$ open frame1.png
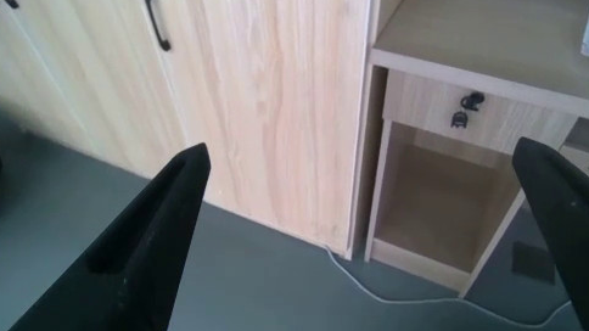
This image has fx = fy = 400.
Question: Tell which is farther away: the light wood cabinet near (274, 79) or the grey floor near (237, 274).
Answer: grey floor

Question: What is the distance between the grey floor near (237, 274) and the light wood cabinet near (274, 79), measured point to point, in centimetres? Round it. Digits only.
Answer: 54

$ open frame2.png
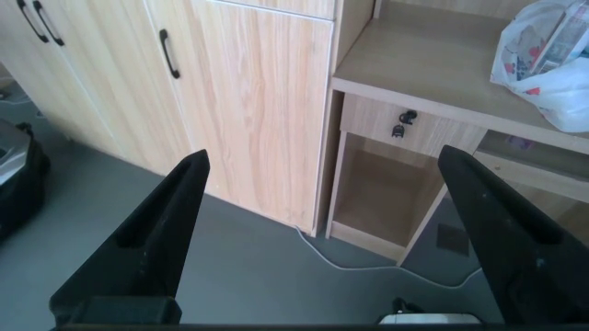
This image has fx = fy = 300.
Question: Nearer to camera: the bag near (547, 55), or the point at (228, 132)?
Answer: bag near (547, 55)

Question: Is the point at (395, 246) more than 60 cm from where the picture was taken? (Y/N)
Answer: Y

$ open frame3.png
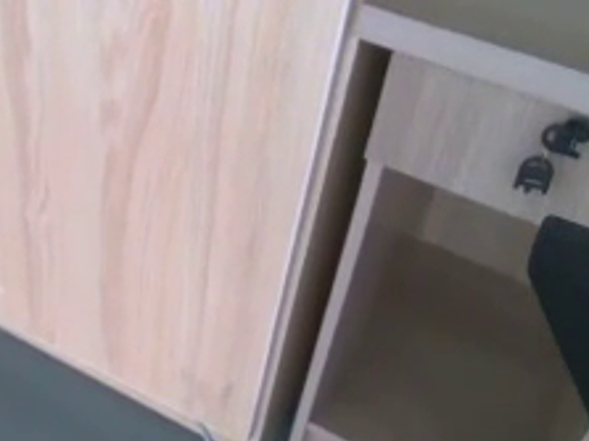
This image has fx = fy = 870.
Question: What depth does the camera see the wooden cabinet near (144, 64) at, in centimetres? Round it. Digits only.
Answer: 71

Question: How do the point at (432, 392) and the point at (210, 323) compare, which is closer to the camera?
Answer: point at (210, 323)

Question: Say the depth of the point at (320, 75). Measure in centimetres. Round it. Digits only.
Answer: 67

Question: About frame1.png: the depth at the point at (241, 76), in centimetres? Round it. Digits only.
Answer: 71

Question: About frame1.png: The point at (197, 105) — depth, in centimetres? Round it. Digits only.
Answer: 81

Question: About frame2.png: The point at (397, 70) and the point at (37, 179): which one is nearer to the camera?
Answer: point at (397, 70)

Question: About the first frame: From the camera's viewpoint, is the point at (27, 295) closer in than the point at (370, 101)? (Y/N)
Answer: N

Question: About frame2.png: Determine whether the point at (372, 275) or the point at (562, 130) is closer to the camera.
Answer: point at (562, 130)

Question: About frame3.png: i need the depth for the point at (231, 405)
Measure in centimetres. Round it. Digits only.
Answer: 94

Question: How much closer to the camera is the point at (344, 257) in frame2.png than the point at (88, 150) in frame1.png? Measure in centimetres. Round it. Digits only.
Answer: 16

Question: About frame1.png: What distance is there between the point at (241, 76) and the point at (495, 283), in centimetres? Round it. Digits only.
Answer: 79

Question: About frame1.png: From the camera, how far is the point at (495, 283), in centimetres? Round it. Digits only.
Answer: 96

